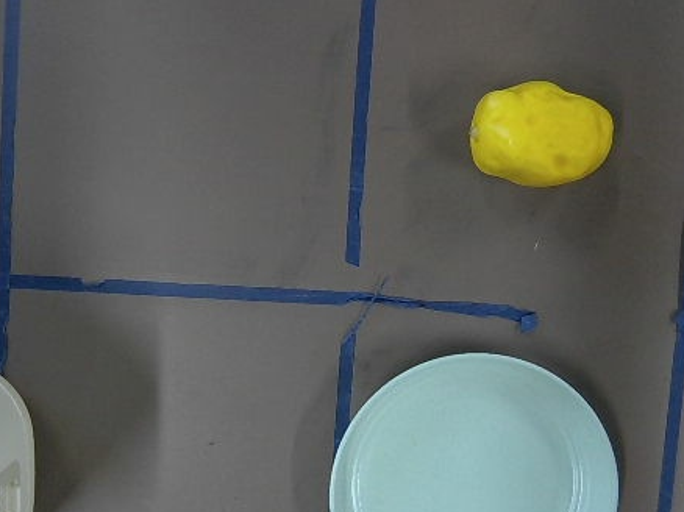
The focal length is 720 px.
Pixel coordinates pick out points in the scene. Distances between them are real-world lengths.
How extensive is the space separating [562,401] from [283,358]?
0.198 meters

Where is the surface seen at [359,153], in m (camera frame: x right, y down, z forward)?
(0.012, -0.071, 0.511)

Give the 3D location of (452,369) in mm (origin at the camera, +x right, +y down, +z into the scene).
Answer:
(76, 79, 505)

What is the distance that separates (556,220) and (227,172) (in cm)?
23.5

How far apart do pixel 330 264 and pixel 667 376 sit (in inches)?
10.08

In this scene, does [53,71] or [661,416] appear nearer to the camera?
[53,71]

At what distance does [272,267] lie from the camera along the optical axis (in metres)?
0.509

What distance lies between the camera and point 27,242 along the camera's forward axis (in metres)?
0.496

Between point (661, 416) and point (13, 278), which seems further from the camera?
point (661, 416)

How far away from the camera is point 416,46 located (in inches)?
20.17

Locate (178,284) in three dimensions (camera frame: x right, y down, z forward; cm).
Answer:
(-11.6, 2.0, 50.5)

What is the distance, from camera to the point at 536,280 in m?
0.523

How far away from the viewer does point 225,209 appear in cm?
50.6

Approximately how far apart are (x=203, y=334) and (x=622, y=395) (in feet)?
0.997

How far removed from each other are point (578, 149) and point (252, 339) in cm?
25.1

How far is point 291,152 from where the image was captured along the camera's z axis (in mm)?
508

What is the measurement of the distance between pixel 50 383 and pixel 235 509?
0.161 m

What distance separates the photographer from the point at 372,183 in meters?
0.513

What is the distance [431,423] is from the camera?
51.1cm

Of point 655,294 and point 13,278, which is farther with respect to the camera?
point 655,294

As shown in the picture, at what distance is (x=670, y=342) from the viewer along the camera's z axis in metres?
0.531
